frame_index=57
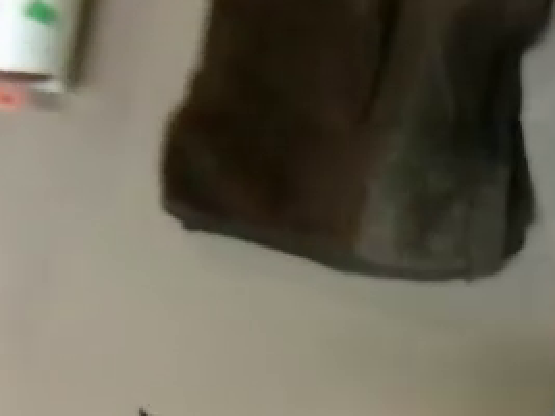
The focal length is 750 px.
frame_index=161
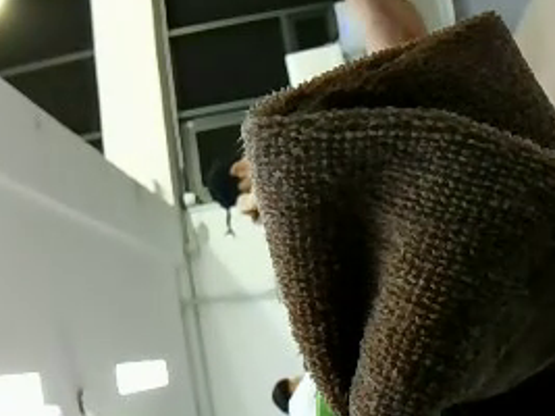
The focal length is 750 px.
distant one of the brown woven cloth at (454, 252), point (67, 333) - point (67, 333)
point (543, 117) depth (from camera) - 12.6 cm
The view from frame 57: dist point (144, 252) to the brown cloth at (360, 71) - 14.8 cm
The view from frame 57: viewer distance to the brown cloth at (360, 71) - 30.6 cm
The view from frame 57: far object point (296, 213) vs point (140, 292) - point (140, 292)
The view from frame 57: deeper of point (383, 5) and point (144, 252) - point (144, 252)
